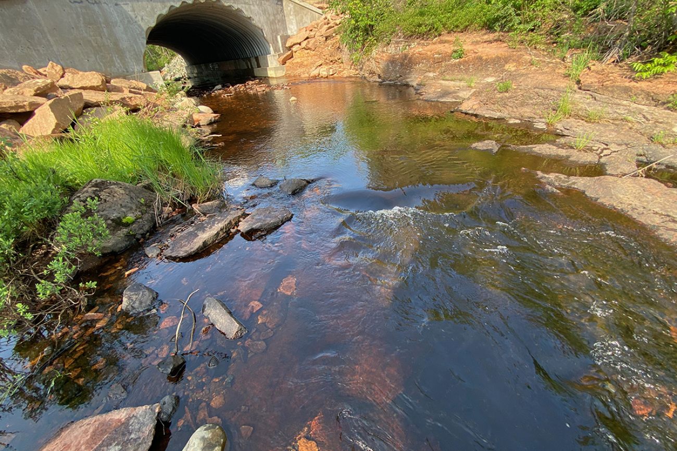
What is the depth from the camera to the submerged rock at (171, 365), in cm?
270.9
